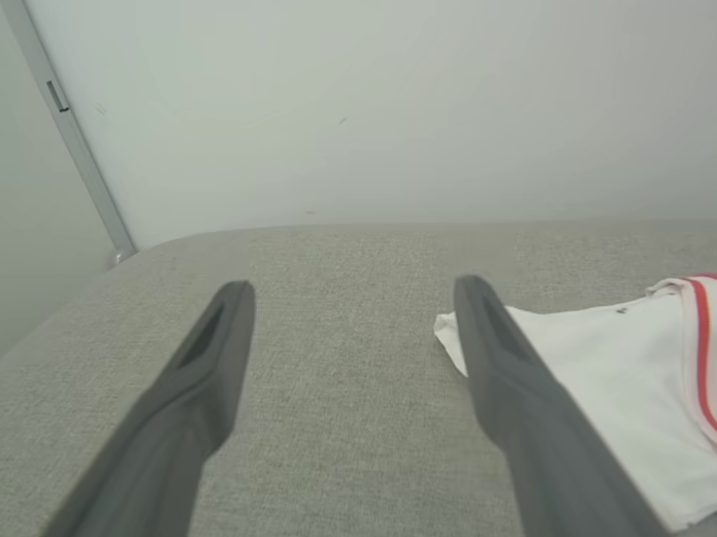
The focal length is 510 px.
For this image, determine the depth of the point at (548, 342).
About 9.0in.
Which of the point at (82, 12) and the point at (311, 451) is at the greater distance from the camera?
The point at (82, 12) sits farther back.
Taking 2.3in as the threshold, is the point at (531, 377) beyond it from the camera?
Yes.
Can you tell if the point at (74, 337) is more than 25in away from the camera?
No.
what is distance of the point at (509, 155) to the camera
I'd say 20.3in.
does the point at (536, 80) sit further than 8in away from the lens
Yes.
